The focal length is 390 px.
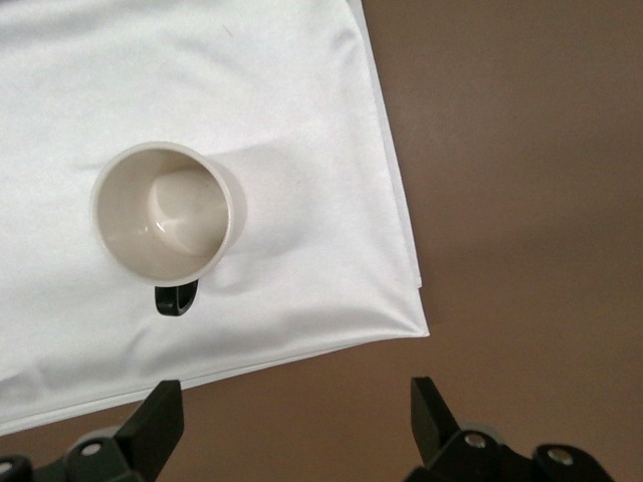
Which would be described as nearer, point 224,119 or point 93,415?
point 224,119

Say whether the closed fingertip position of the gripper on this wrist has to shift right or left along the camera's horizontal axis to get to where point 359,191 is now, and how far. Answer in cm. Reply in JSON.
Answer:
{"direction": "right", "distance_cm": 4.1}

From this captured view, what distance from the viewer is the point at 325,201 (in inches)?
13.22

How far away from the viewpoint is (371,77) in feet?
1.061

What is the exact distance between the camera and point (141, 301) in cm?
34.2

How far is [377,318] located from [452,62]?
0.230 meters

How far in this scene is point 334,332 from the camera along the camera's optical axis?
0.345m

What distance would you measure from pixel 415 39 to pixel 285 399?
1.121 feet

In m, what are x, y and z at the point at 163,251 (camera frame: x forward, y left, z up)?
(0.320, 0.132, -0.007)

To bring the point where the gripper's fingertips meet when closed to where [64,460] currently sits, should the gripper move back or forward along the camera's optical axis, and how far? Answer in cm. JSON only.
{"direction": "back", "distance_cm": 6.4}

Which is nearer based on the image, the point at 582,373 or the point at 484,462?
the point at 484,462

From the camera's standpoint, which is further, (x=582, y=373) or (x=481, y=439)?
(x=582, y=373)

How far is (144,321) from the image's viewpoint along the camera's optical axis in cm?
34.4

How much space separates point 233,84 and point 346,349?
9.98 inches

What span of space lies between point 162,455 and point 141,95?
0.950ft

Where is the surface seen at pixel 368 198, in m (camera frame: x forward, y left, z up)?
(0.335, -0.038, 0.038)

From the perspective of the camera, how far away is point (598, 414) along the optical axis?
380mm

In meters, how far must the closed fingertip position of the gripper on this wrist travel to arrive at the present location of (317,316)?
0.181

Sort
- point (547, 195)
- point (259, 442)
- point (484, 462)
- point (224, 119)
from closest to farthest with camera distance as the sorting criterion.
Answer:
1. point (484, 462)
2. point (224, 119)
3. point (547, 195)
4. point (259, 442)

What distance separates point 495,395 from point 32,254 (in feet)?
1.456

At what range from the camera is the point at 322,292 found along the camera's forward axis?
34.3cm

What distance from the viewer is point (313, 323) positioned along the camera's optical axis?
345 mm

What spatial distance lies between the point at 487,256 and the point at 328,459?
24.7 centimetres

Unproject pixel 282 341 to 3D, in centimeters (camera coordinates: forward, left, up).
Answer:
(34.7, 3.7, -8.9)

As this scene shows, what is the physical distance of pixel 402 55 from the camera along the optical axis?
328mm

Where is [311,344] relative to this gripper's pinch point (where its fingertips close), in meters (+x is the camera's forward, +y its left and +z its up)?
(0.183, 0.000, -0.032)

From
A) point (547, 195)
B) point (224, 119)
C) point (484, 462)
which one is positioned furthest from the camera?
point (547, 195)
